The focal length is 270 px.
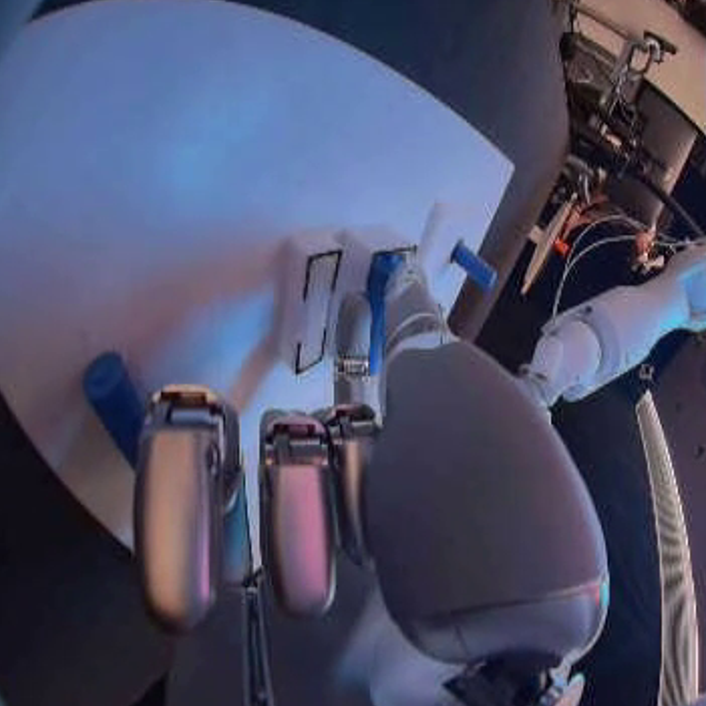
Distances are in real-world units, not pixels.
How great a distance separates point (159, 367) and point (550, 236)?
1.70 m

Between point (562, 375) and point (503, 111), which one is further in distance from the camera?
point (562, 375)

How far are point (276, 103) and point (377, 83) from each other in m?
0.05

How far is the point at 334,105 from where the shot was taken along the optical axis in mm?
91

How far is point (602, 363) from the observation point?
0.959 feet

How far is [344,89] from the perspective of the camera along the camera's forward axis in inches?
3.51

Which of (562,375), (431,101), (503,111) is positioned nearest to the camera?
(431,101)

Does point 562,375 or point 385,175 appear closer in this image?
point 385,175

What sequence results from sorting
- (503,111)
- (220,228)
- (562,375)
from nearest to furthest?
(220,228) < (503,111) < (562,375)

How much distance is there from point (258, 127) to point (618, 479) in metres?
2.16

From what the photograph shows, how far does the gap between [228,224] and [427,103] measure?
11.2cm

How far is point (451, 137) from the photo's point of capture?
0.491 ft

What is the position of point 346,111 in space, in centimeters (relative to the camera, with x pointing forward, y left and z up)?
(9.6, 0.5, 7.9)

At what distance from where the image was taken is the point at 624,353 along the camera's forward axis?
0.903 feet

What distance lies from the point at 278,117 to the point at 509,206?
352 millimetres

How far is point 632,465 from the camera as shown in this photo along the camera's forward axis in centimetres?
122.4

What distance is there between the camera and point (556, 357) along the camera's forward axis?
30.7cm

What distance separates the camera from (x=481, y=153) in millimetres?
186

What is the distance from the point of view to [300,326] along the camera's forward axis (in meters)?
0.13

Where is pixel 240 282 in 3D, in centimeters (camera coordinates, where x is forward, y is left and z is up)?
(10.5, 4.6, 2.3)

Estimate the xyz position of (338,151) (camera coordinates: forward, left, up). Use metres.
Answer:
(0.105, 0.008, 0.069)

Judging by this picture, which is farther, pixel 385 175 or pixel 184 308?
pixel 385 175

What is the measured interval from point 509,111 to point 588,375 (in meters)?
0.31
